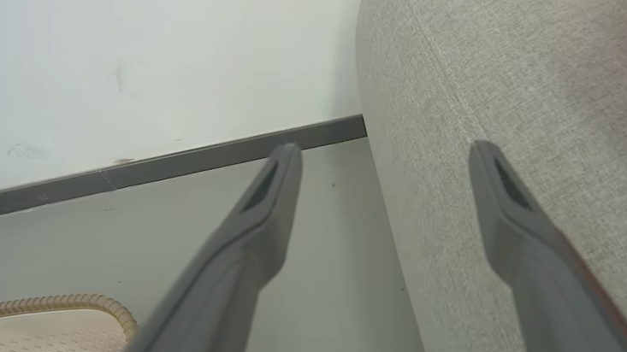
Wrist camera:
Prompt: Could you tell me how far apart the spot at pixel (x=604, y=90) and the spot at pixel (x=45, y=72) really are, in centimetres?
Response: approximately 55 centimetres

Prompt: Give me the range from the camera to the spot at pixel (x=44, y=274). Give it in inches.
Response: approximately 24 inches

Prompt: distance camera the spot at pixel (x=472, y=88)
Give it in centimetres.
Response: approximately 21 centimetres

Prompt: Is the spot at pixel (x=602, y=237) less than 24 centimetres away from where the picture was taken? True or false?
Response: true

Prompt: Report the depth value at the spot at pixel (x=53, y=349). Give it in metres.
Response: approximately 0.44 metres

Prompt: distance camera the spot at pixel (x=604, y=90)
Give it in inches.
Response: approximately 6 inches

